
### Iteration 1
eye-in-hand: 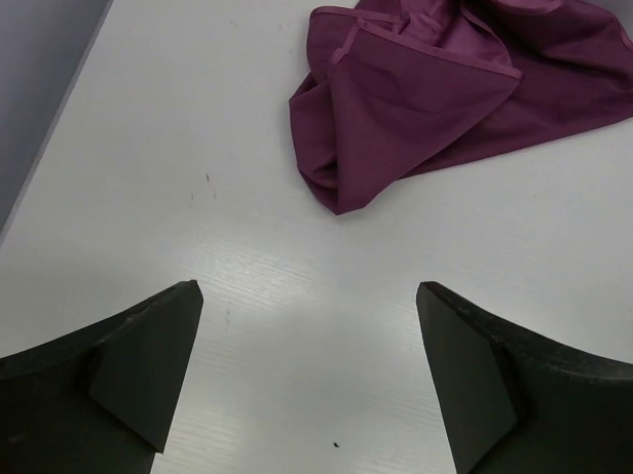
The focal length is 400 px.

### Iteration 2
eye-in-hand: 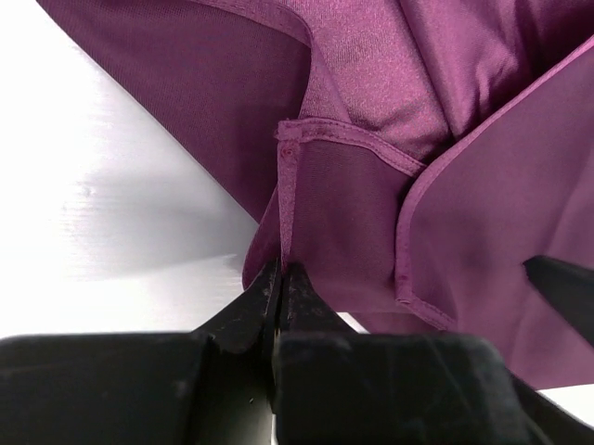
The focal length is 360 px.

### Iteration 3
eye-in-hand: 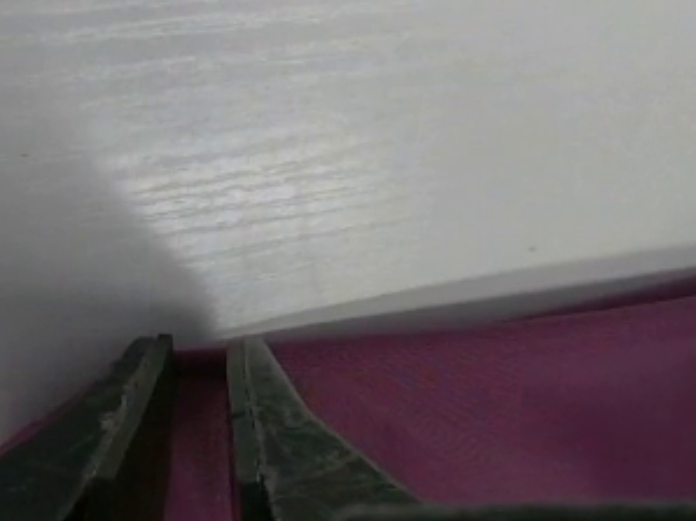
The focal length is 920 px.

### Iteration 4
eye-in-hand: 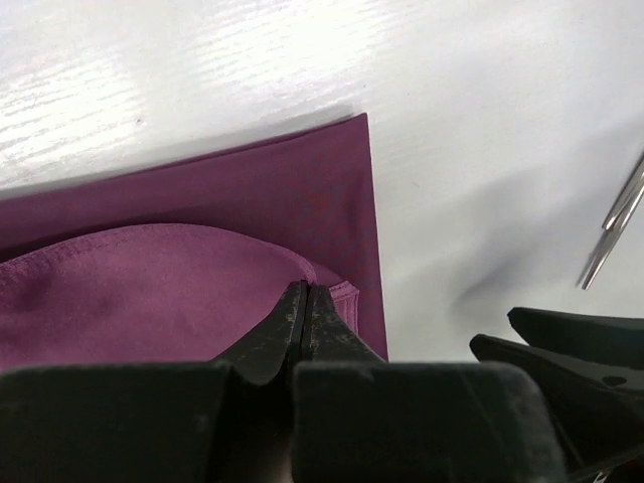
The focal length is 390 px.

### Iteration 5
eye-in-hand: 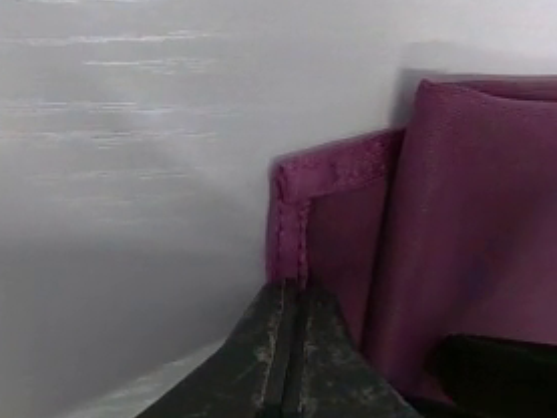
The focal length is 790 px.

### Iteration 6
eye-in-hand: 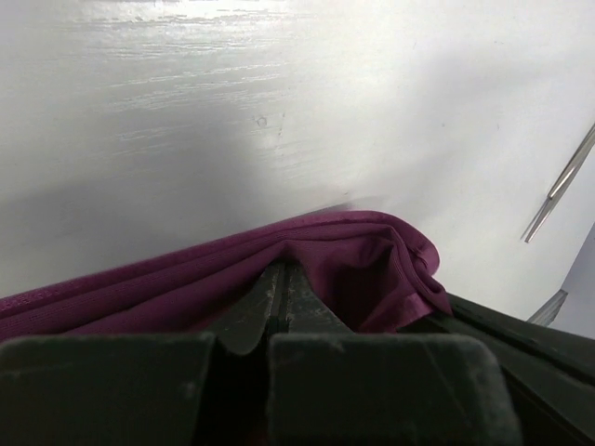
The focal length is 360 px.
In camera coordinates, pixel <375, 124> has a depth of 15.2 centimeters.
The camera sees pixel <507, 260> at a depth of 36.0 centimeters.
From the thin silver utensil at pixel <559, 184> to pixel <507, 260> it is 8.9 centimeters.
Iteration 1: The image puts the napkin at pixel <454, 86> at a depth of 39.4 centimeters.
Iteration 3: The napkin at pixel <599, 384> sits 20.5 centimeters from the camera.
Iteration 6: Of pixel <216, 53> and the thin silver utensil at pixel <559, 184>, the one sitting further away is the thin silver utensil at pixel <559, 184>.
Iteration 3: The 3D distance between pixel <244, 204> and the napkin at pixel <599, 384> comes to 9.9 centimeters.
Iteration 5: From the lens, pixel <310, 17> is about 13.2 centimeters away.
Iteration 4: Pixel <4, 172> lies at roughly 14.6 centimeters from the camera.
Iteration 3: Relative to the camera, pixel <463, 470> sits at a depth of 19.3 centimeters.
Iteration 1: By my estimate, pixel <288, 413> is 34.6 centimeters from the camera.
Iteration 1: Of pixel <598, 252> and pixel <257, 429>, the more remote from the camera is pixel <598, 252>.
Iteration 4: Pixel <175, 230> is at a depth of 17.0 centimeters.
